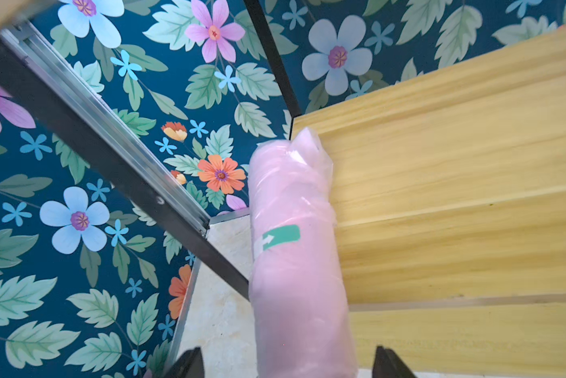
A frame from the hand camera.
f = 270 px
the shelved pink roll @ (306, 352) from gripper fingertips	0.013 m
